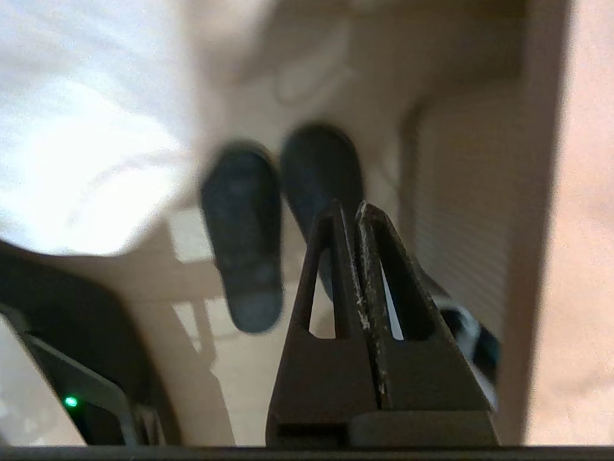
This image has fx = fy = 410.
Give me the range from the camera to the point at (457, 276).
44.6 centimeters
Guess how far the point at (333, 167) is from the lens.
56.9 centimeters
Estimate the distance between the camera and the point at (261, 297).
60.3 centimeters
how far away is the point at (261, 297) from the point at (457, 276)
28.3 centimeters
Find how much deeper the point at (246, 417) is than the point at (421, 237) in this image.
16.5 centimeters
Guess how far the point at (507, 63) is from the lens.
57.5 centimeters
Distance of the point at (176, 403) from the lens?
66.0 centimeters
